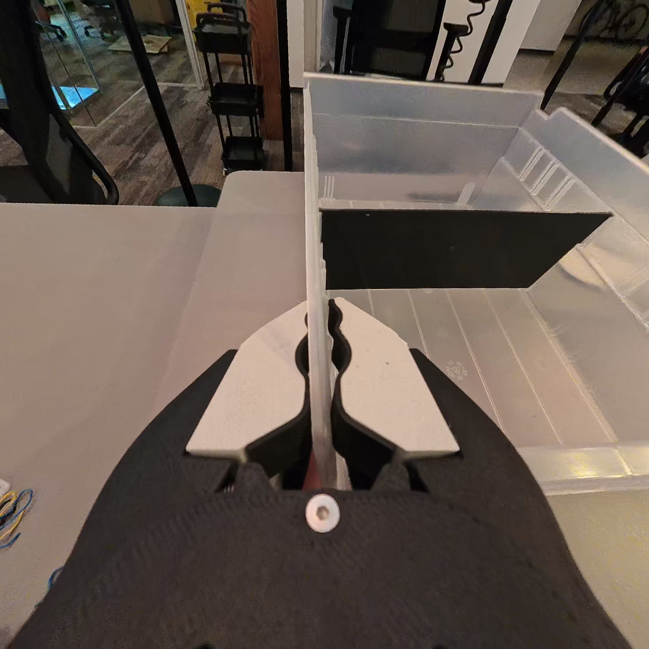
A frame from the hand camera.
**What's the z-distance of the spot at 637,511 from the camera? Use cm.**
17.9 cm

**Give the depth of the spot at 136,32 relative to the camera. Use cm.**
101.2 cm

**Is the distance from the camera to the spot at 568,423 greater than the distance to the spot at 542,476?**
yes

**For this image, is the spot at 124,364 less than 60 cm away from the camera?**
yes

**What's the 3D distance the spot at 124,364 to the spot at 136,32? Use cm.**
142.7 cm

